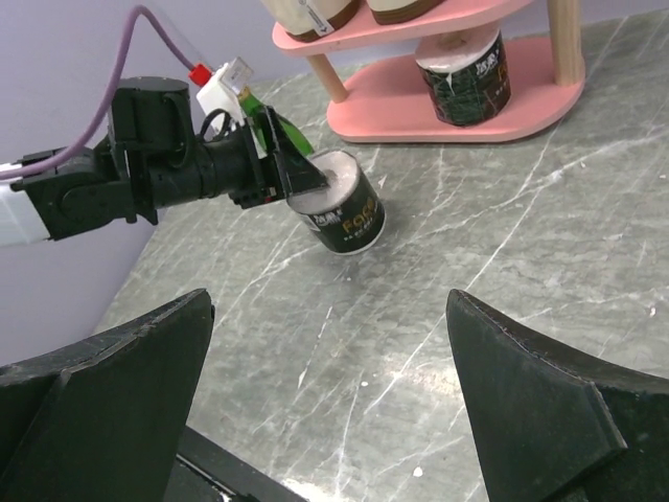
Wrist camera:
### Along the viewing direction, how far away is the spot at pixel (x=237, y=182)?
16 in

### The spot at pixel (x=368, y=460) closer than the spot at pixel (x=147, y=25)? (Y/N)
Y

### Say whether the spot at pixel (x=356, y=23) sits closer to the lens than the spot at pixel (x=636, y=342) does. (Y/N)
N

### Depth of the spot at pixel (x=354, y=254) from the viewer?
22 in

